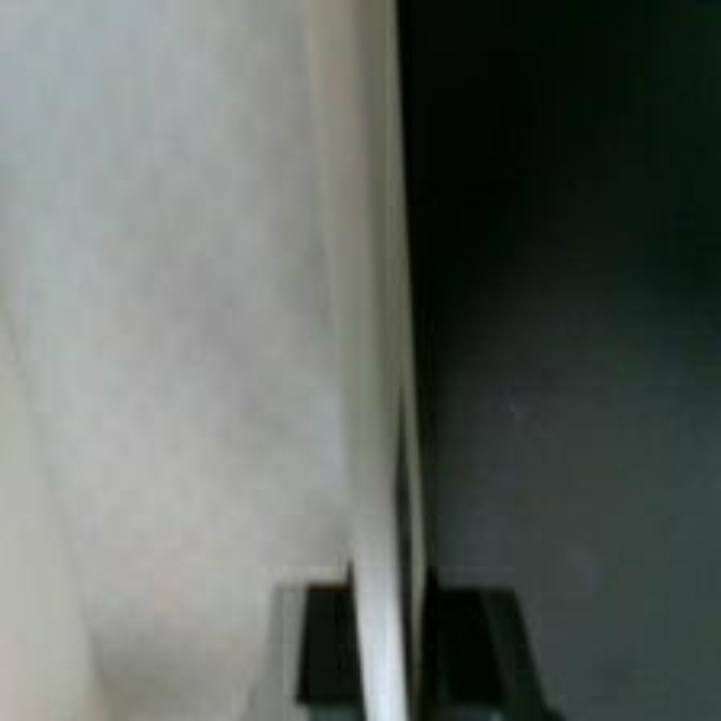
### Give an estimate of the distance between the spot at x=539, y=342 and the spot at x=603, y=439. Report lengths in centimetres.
1.7

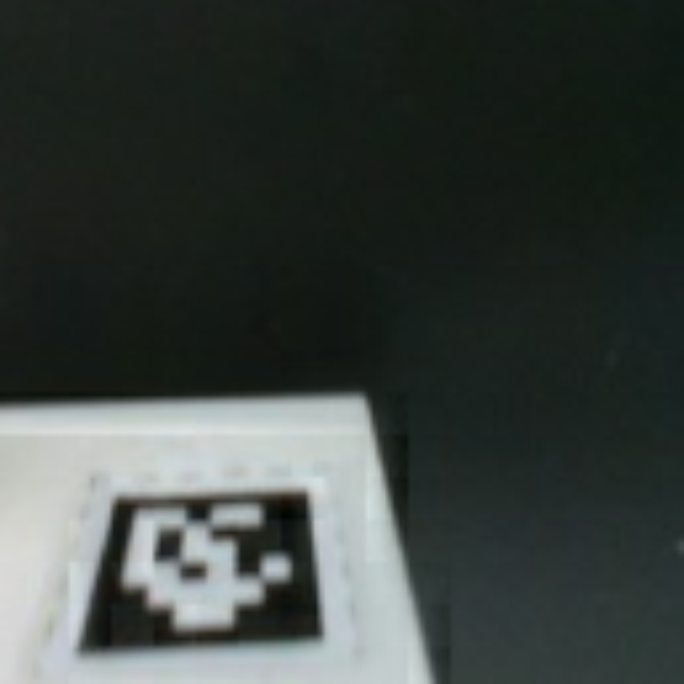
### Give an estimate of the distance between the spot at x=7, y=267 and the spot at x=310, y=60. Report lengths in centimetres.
4.6

